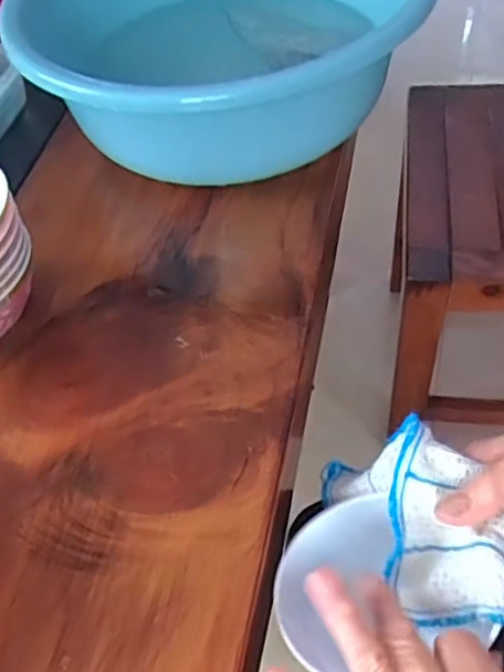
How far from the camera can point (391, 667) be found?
0.28 m

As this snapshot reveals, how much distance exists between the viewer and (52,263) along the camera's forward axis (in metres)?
0.51

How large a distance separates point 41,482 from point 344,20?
475 mm

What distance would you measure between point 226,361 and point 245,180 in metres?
0.16

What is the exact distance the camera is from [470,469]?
35.2 centimetres

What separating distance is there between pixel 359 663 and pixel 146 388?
0.21m

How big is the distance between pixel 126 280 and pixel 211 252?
64mm

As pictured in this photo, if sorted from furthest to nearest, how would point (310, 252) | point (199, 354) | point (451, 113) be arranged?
1. point (451, 113)
2. point (310, 252)
3. point (199, 354)

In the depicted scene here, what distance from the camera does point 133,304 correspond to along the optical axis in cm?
47.6

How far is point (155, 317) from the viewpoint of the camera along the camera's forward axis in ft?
1.53

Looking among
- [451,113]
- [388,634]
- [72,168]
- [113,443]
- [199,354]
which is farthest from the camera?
[451,113]

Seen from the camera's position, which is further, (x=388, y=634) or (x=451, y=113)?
(x=451, y=113)

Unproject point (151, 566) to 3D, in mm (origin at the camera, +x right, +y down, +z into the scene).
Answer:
(-52, 120, 347)

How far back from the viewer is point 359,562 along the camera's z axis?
0.38 metres

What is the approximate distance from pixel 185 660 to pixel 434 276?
631mm

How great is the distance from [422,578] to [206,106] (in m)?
0.31

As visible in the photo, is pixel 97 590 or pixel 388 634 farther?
pixel 97 590

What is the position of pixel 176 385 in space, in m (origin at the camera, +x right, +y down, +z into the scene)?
(-0.047, 0.031, 0.424)

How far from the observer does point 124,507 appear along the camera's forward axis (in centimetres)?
37.1

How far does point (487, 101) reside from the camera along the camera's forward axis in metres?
1.05

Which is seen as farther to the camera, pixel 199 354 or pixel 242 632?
pixel 199 354

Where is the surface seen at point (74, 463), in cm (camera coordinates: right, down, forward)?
(-10.3, 7.4, 39.1)

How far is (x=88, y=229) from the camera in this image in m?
0.53
